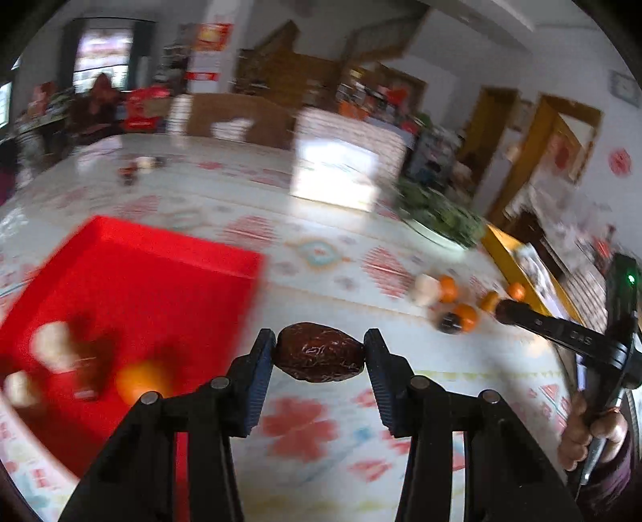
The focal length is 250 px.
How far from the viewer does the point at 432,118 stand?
145.16 inches

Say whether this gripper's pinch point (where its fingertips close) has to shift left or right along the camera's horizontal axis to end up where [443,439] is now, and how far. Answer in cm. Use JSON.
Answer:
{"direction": "right", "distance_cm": 3.3}

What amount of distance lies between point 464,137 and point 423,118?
3.238 feet

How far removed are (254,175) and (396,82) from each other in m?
4.661

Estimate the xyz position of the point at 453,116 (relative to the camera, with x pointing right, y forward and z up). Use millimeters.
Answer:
(2444, 3398, 2827)

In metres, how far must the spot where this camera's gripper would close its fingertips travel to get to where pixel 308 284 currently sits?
0.131

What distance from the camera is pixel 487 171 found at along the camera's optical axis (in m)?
2.477

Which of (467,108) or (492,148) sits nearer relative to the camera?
(492,148)

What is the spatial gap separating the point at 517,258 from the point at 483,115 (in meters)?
3.609

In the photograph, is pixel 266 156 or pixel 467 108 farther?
pixel 467 108

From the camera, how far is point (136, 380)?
0.131 meters

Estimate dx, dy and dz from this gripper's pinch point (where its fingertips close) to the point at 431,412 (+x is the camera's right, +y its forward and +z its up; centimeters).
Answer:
(3.3, -7.3, -0.7)

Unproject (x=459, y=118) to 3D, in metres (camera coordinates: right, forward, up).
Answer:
(2.465, 3.245, 2.699)

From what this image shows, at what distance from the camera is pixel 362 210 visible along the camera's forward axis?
0.433m

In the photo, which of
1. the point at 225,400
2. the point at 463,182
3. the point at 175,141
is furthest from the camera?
the point at 463,182

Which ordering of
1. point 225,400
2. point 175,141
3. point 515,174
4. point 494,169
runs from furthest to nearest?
point 494,169
point 515,174
point 175,141
point 225,400

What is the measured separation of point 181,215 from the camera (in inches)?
11.50

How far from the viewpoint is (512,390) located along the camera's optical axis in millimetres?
205

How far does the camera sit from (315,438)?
0.475 feet

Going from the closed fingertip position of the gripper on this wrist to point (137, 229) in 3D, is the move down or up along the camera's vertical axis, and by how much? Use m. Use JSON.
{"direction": "up", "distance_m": 0.078}

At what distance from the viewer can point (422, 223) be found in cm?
41.6

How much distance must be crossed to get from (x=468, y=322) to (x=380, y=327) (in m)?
0.112

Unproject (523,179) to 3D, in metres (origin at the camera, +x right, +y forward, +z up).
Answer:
(2.174, 1.827, 0.970)

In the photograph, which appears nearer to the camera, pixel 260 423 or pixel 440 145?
pixel 260 423

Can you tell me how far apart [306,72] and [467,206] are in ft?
10.312

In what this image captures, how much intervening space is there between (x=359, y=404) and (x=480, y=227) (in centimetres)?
43.8

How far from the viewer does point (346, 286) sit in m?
0.271
